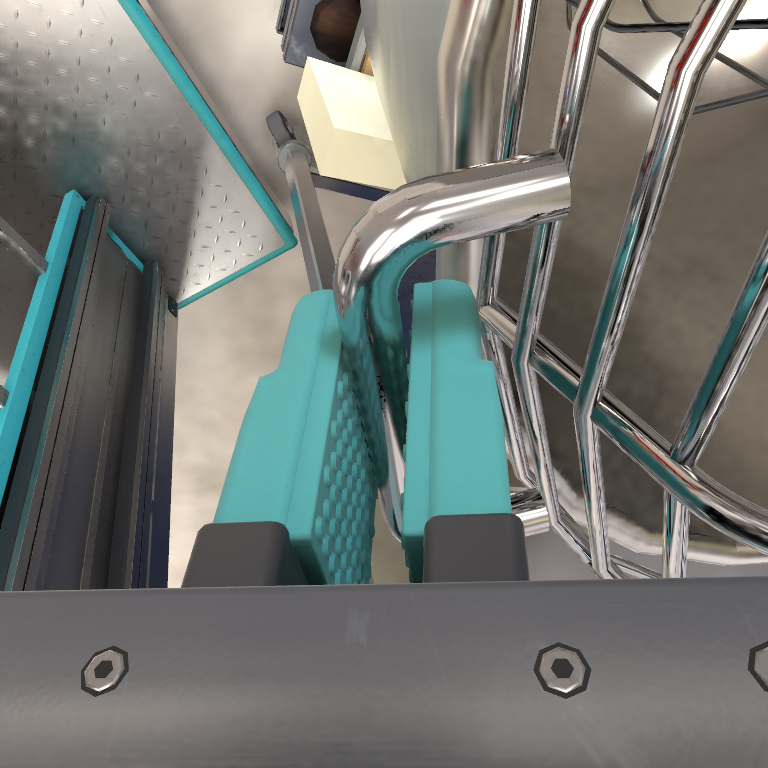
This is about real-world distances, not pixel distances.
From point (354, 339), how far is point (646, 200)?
0.04 m

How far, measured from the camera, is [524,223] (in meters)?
0.09

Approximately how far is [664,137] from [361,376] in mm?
55

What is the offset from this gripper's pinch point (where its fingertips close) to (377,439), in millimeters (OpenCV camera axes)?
(-4, 14, -12)

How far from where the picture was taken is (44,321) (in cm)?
82.9

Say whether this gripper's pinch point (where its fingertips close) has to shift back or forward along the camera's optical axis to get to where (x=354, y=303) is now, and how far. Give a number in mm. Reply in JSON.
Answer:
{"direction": "back", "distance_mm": 33}

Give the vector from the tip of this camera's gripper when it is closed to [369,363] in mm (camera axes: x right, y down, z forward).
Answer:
(-5, 1, -25)

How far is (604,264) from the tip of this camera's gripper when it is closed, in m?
0.34

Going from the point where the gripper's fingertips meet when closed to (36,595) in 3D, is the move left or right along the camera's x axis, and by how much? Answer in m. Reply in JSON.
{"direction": "left", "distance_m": 0.040}

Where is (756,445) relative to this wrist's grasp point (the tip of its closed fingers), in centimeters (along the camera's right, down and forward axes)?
(18.4, 3.5, 20.4)

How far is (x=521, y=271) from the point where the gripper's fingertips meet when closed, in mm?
276

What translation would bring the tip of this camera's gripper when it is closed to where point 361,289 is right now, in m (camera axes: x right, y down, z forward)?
(-0.006, -0.009, -0.035)

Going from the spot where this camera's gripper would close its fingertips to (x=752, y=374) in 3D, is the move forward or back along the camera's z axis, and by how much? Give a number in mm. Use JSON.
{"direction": "forward", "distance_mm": 242}

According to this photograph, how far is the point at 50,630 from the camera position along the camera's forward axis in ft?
0.23

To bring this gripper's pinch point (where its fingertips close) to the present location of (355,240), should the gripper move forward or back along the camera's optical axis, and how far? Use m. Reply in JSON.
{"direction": "back", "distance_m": 0.037}

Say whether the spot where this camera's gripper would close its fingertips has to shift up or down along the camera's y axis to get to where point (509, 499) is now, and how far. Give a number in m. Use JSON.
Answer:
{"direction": "down", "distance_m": 0.018}

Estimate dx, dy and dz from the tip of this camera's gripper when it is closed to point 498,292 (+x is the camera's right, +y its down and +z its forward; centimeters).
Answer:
(5.6, -4.2, 20.9)

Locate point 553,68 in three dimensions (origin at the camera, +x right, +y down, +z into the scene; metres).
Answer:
(0.113, -0.210, 0.447)

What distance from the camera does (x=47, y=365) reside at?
30.69 inches

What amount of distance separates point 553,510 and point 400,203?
0.10 meters
